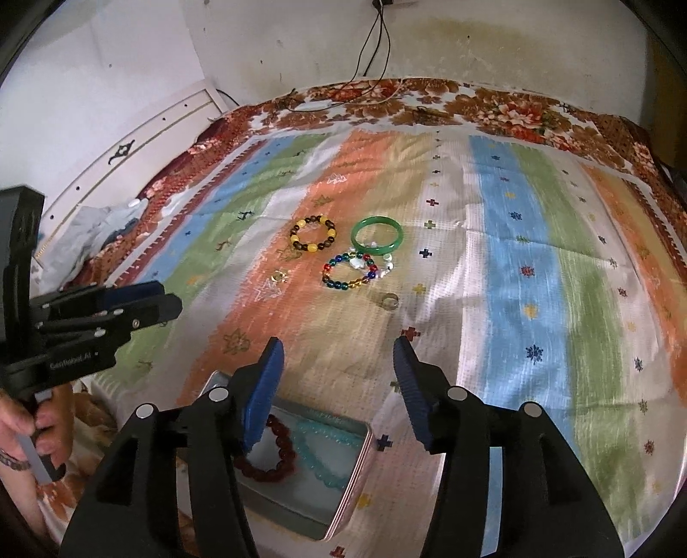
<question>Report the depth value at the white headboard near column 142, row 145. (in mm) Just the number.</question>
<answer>736</answer>
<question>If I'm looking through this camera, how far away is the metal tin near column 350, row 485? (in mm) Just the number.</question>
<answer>128</answer>
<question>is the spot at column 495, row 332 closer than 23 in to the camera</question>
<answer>yes</answer>
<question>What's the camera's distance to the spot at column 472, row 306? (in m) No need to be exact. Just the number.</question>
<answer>0.27</answer>
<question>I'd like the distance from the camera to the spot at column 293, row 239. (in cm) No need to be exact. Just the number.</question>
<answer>40</answer>
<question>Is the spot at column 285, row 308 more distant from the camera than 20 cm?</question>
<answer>yes</answer>
